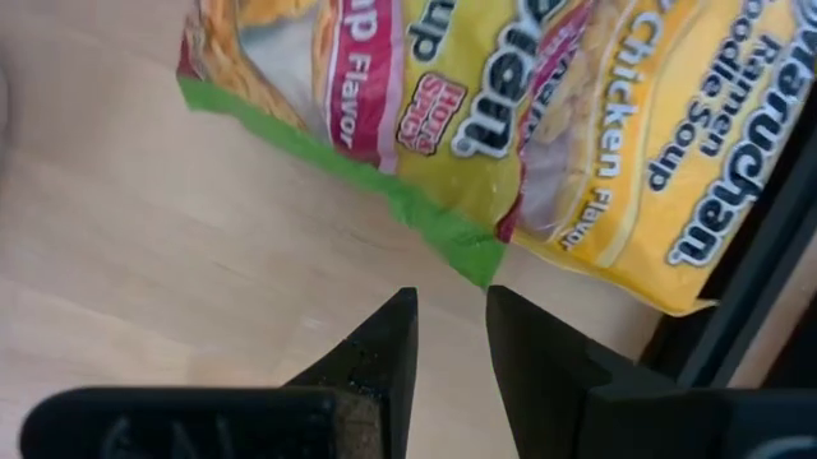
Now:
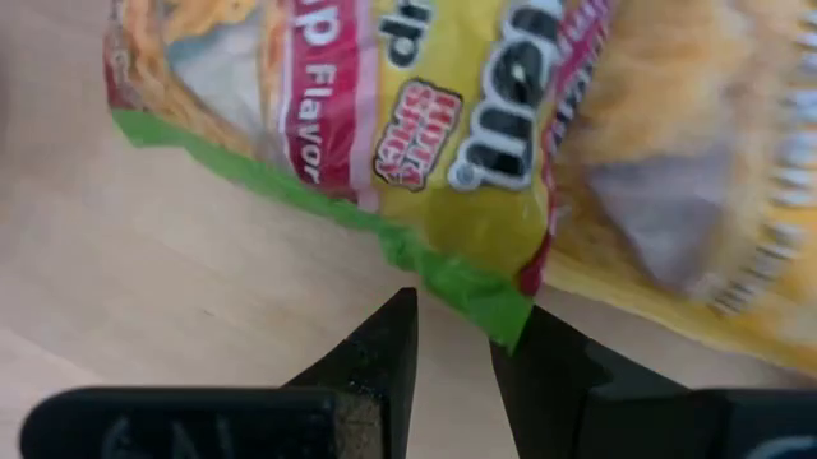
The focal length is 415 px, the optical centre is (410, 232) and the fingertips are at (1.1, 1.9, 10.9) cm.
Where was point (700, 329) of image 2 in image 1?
[556, 259]
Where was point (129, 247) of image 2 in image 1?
[149, 214]
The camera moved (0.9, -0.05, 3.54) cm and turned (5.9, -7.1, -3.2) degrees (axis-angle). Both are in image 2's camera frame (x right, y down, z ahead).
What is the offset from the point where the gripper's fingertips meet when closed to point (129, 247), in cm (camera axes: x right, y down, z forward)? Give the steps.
Match in image 1: (149, 214)
Lens distortion: small
With the camera's turn undone = (149, 214) rotated by (-5.9, 7.1, 3.2) degrees = (216, 244)
Parallax in x = 216 − 129 = 87 px
Pixels from centre = 216 − 410 = -194 px
Depth = (focal length × move right − pixels from centre × move ahead) ÷ parallax = (415 × 0.9 − (-194) × 3.54) ÷ 87 = (373.5 − (-686.76)) ÷ 87 = 1060.26 ÷ 87 = 12.2 cm
Right of the camera = (x − centre x) × depth ÷ focal length = (129 − 410) × 12.2 ÷ 415 = -8.3 cm
Down from the camera = (y − centre y) × depth ÷ focal length = (247 − 232) × 12.2 ÷ 415 = 0.4 cm
From the fingertips = (right, down, depth) − fingertips = (-8.3, 0.4, 12.2) − (1.1, 1.9, 10.9) = (-9.4, -1.5, 1.3) cm
If I closed now, would that point be between the fingertips? no
